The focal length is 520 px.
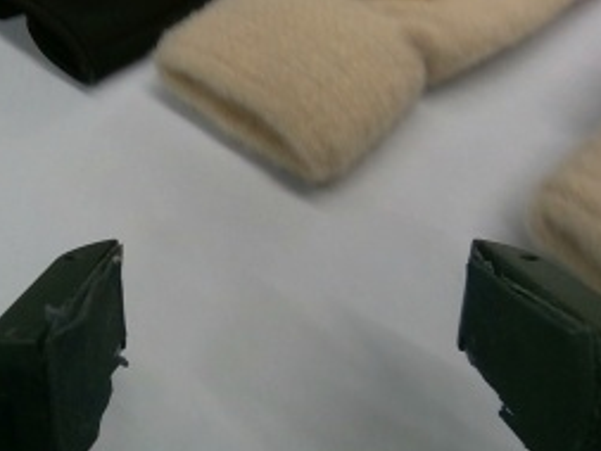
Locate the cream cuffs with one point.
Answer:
[317,72]

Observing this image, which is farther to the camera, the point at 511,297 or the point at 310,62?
the point at 310,62

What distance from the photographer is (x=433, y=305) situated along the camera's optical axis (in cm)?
13.8

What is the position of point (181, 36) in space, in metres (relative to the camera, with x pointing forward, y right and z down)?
(0.161, -0.038, -0.059)

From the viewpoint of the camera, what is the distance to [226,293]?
13.7 cm

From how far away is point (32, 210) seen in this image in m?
0.148

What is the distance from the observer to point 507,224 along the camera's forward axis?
15.1 centimetres

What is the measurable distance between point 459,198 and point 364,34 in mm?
56

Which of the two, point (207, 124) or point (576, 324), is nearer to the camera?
point (576, 324)

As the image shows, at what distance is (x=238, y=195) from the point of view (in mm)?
153

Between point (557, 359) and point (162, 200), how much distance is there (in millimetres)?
111

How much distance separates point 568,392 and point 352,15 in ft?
0.415

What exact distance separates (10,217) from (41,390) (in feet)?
0.341

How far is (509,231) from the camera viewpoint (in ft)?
0.493

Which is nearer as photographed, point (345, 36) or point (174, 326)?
point (174, 326)

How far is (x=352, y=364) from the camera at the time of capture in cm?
12.9

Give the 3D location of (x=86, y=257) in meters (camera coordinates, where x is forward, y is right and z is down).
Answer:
(0.084, -0.036, 0.005)

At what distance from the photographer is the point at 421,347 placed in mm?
132
